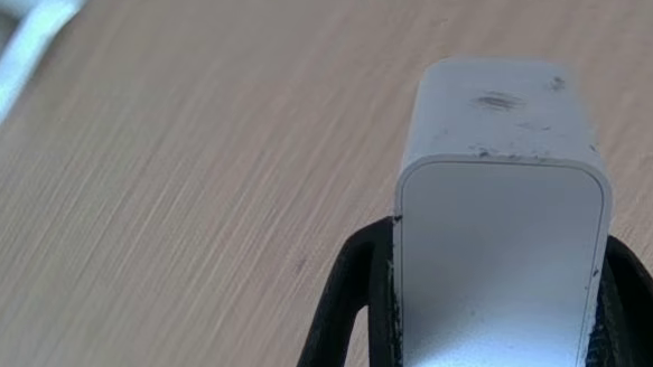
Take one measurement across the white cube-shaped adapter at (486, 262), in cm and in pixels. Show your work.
True span ~ 2.9 cm
Edge pixels: (395, 258), (599, 269)
Apparent span = sqrt((599 - 395)**2 + (269 - 258)**2) = 204 px
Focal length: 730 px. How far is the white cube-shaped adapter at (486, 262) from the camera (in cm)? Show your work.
Distance = focal length * true span / apparent span = 730 * 2.9 / 204 = 10.4 cm
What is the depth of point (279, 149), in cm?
32.6
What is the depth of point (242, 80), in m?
0.335
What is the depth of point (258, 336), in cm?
31.6
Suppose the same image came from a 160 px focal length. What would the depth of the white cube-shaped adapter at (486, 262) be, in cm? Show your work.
Distance = focal length * true span / apparent span = 160 * 2.9 / 204 = 2.3 cm
